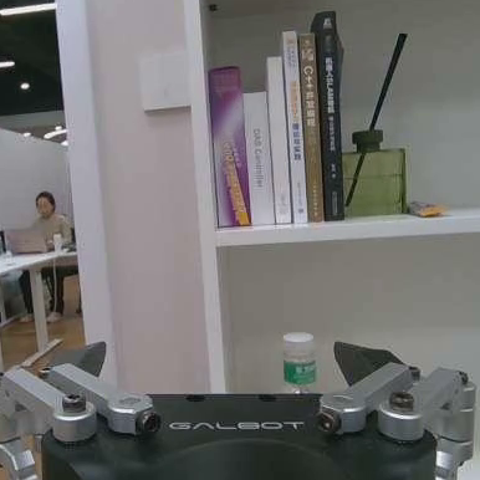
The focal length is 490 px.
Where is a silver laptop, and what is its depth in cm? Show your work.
Pixel: (21, 239)
Edges: (6, 241), (45, 241)
Apparent size = 45 - 6 = 39 px
Actual size ≈ 30.4 cm
Depth = focal length × actual size / apparent size = 490 × 30.4 / 39 = 381.9 cm
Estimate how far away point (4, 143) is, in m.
5.32
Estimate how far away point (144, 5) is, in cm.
80.7
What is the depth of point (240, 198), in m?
0.64
